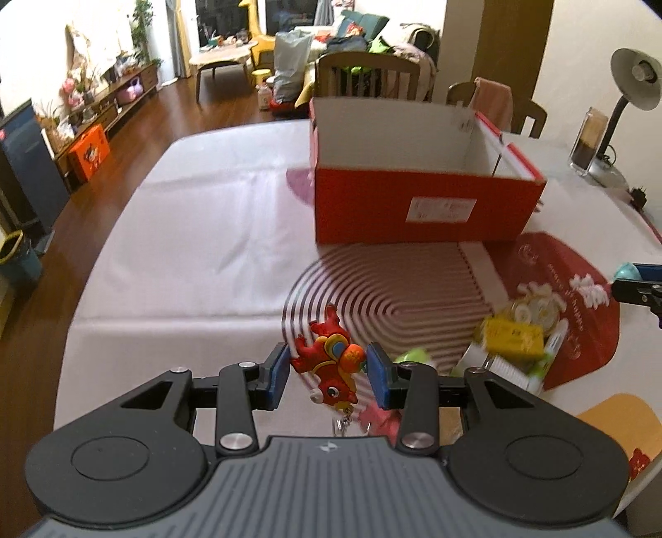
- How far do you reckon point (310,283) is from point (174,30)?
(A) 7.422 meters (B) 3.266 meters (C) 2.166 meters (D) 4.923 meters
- D
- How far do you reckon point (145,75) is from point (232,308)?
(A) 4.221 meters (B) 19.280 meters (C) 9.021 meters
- A
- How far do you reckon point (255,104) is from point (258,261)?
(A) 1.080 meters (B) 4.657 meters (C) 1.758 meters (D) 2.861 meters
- D
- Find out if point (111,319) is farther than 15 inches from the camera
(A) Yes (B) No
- B
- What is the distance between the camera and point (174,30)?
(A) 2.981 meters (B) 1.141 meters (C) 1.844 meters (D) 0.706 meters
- A
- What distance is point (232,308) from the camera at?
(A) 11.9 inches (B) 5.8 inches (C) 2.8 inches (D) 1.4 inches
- A
